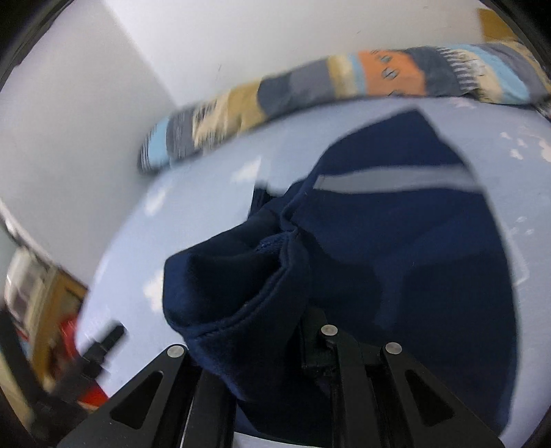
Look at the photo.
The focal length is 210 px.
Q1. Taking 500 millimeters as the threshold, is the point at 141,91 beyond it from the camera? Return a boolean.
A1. True

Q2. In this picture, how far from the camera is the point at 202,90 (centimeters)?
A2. About 92.4 centimeters

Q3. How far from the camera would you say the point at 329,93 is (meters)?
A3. About 0.464 meters

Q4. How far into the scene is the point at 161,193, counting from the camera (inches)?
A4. About 25.0 inches

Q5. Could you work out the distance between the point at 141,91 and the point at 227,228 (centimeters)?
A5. About 106.7 centimeters

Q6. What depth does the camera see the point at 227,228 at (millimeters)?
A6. About 339 millimeters

